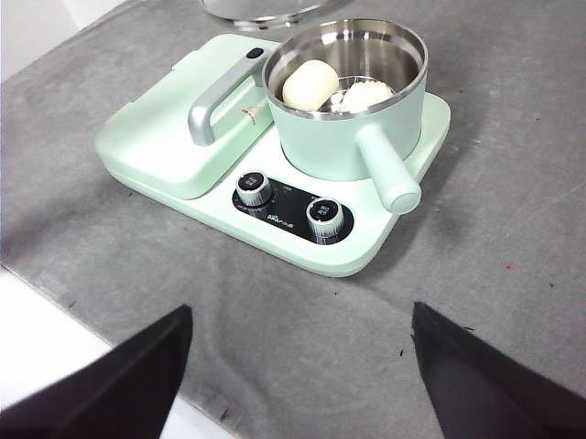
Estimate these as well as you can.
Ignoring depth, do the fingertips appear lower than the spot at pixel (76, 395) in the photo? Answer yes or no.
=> no
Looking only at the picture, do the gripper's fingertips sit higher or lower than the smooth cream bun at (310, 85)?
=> lower
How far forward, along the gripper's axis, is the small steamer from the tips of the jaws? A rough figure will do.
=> 27 centimetres
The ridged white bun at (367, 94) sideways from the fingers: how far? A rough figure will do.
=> right 6 centimetres
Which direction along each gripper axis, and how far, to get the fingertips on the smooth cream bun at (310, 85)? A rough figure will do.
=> right 1 centimetre, up 5 centimetres and forward 33 centimetres
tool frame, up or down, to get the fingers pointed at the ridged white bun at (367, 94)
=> up
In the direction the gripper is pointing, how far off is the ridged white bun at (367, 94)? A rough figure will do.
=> 31 centimetres
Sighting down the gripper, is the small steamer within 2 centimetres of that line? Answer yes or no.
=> no
